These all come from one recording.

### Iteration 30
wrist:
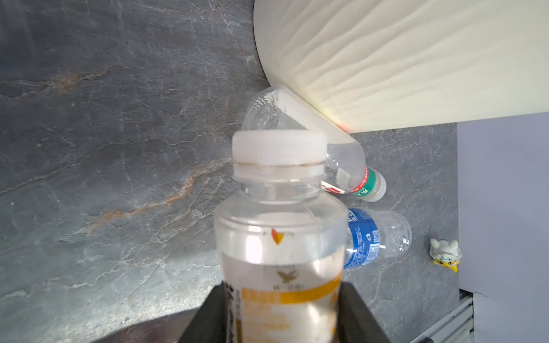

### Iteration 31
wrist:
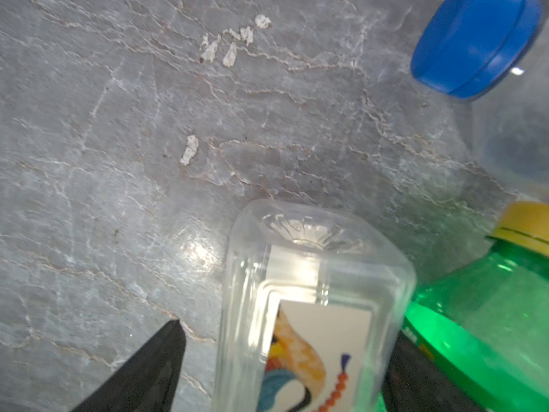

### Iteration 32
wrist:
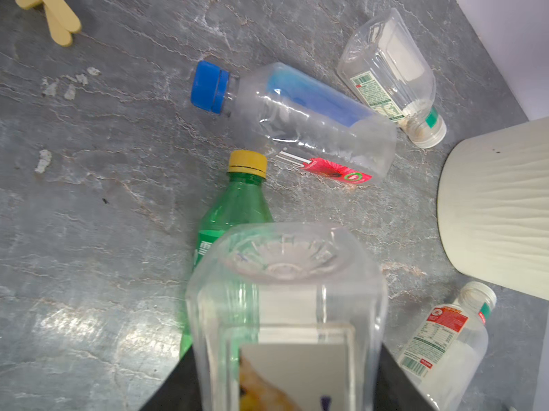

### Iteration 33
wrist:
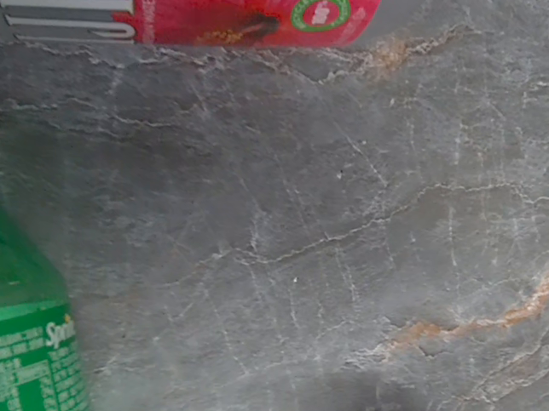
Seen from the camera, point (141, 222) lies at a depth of 19.7 cm.
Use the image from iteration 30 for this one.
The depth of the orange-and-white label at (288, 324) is 7.7 cm.
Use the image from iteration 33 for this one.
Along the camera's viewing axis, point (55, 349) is 14.6 cm out.
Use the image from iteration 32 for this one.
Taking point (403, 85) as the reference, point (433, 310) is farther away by 9.6 cm.
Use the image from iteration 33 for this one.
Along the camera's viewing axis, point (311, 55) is 21.7 cm out.
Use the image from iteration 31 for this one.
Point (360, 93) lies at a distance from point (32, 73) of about 16.8 cm.
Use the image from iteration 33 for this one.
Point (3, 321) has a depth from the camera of 13.6 cm.
